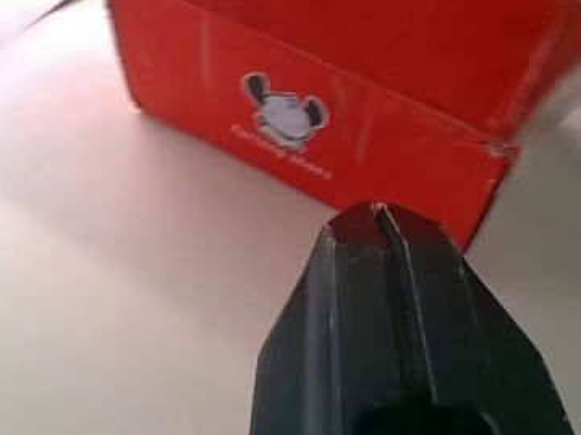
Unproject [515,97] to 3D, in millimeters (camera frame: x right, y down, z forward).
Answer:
(62, -33, 173)

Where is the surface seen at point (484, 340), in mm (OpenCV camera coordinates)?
(20, 13, 65)

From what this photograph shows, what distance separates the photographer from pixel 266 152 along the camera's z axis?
28.0 cm

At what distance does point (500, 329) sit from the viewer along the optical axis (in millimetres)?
67

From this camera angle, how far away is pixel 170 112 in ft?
0.981

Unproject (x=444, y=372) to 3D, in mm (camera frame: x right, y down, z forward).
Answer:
(15, 15, 61)

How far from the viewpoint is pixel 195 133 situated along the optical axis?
30.1 centimetres

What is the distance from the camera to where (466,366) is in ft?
0.204

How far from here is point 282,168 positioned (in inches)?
11.08

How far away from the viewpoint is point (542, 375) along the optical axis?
2.52 inches

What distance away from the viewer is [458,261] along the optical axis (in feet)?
0.244

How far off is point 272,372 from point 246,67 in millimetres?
190

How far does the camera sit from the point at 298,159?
27.0 centimetres

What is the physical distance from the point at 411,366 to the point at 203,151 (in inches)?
9.83
